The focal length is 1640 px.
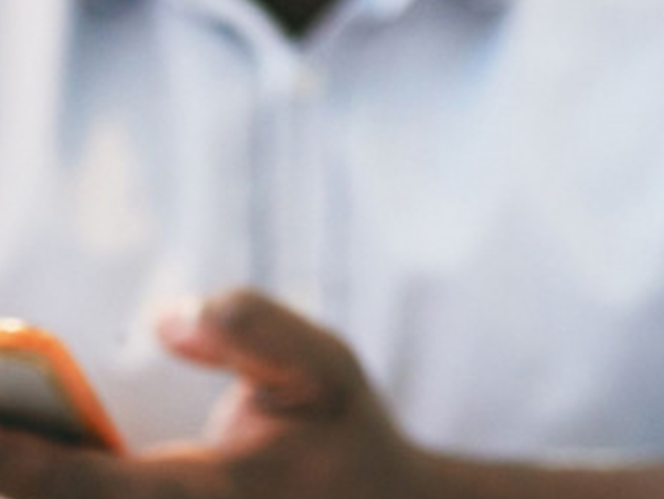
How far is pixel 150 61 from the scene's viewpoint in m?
1.07

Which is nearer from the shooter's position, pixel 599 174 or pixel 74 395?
pixel 74 395

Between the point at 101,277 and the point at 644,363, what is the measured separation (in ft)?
1.15

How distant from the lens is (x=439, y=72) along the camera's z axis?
1.06 metres

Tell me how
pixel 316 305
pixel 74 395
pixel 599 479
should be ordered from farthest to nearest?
1. pixel 316 305
2. pixel 599 479
3. pixel 74 395

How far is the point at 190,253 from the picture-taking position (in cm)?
104

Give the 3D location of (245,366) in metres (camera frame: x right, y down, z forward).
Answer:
(-0.03, 0.05, 0.65)

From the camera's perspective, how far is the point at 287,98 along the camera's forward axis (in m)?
1.05

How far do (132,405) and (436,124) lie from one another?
264 millimetres

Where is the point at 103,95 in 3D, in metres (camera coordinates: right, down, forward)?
(-0.15, -0.10, 1.07)

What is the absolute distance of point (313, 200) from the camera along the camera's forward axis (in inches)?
41.3

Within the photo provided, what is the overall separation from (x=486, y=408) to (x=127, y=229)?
0.85 ft

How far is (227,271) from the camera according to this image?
105cm

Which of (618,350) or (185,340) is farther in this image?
(618,350)

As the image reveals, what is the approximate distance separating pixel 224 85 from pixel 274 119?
4cm

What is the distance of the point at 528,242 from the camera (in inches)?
40.9

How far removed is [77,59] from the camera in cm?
108

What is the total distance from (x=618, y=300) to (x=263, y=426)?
40cm

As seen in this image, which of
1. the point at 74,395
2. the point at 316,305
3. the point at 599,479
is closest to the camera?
the point at 74,395

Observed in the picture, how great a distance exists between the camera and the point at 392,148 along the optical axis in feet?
3.45

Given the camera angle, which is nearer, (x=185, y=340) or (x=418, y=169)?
(x=185, y=340)

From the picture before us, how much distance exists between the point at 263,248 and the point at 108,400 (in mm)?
141

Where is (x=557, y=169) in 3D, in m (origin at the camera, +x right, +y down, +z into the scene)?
(0.14, -0.05, 1.04)
